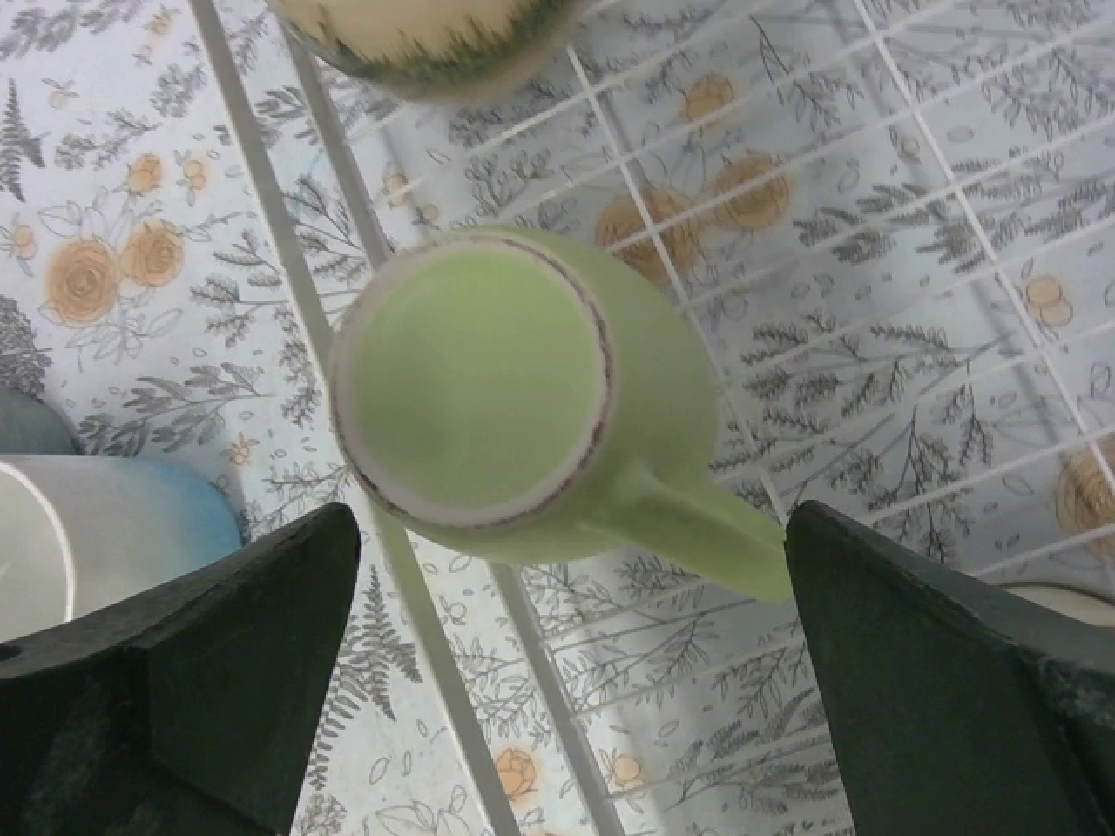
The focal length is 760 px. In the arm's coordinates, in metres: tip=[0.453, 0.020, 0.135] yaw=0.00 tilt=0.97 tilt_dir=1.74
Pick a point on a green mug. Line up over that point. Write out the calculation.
Green mug: at (523, 387)
Where the gripper would land: (571, 519)
Offset right in the picture: about -0.004 m
Offset up in the picture: about 0.024 m
Picture right, in the arm's axes = (cos(yaw), sin(yaw)) = (cos(0.00), sin(0.00)) = (1.000, 0.000)
Picture up, in the arm's axes = (-sin(yaw), cos(yaw)) = (0.000, 1.000)
Move = offset right * picture right + offset up * picture up = -0.004 * (1.000, 0.000) + 0.024 * (0.000, 1.000) = (-0.004, 0.024) m
New position = tip + move = (0.453, 0.020) + (-0.004, 0.024) = (0.449, 0.044) m
Length of the move = sqrt((-0.004)^2 + 0.024^2) = 0.024 m
Lined up before the move (within 0.02 m)? 0.024 >= 0.02, so no
